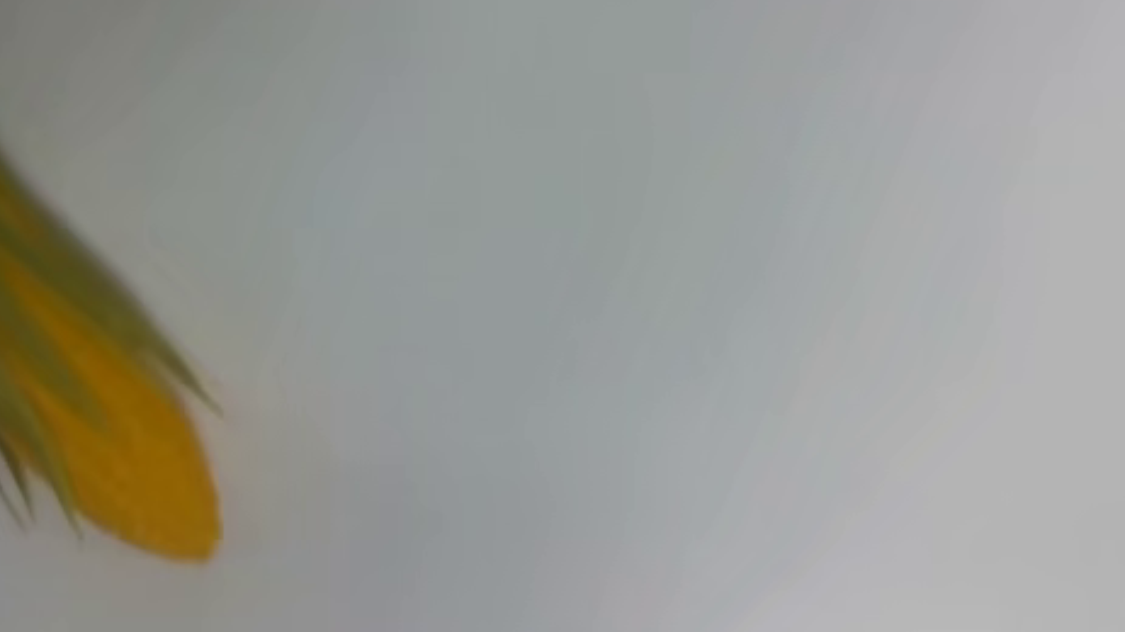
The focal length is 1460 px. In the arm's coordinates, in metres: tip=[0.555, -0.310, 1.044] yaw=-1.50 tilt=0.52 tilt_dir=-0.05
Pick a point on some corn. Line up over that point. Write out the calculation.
Corn: at (27, 334)
Going straight down, the gripper lands at: (469, 436)
Gap right in the image ≈ -0.118 m
Gap up in the image ≈ 0.029 m
Image right, in the arm's axes = (cos(yaw), sin(yaw)) = (cos(-1.50), sin(-1.50)) = (0.071, -0.997)
Image up, in the arm's axes = (-sin(yaw), cos(yaw)) = (0.997, 0.071)
Move = gap right · image right + gap up · image up = -0.118 · (0.071, -0.997) + 0.029 · (0.997, 0.071) = (0.021, 0.120) m
Target = tip + move = (0.555, -0.310) + (0.021, 0.120) = (0.576, -0.190) m
Distance to move = √(0.021² + 0.120²) = 0.122 m
Lined up before the move (within 0.02 m)? 0.122 ≥ 0.02, so no
